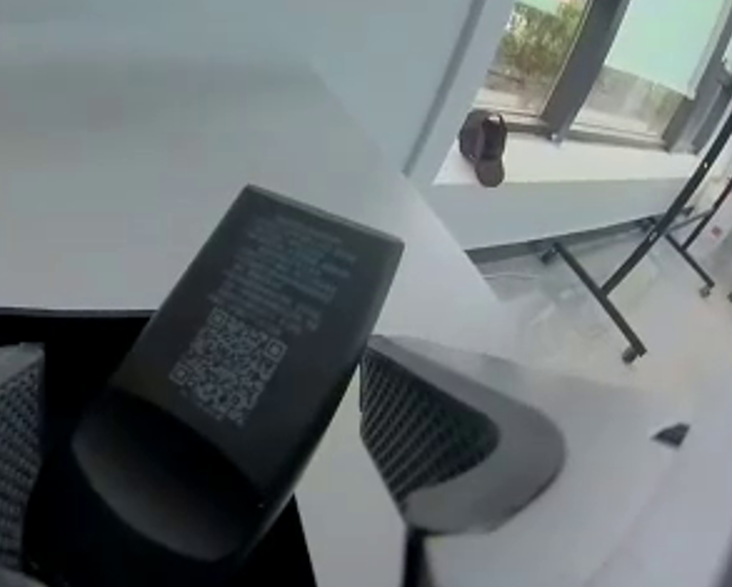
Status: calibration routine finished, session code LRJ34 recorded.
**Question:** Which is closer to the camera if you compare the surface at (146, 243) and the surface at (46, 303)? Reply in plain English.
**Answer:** Of the surface at (46, 303) and the surface at (146, 243), the one nearer the lens is the surface at (46, 303).

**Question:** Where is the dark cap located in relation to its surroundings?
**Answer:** On the white ledge beside the window.

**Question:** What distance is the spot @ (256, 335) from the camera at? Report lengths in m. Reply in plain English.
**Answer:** From where the picture was taken, the spot @ (256, 335) is about 0.105 meters away.

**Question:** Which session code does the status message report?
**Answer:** The reported session code is LRJ34.

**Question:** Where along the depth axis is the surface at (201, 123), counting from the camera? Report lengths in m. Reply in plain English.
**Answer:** From where the picture was taken, the surface at (201, 123) is about 0.259 meters away.

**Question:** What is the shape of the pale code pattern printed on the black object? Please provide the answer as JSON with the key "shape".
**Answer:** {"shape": "square"}

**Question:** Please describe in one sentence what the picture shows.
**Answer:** A black object bearing printed text and a QR code is seen between two gripper fingers near a white surface, with a dark cap on a ledge by the windows and a wheeled stand in the background.

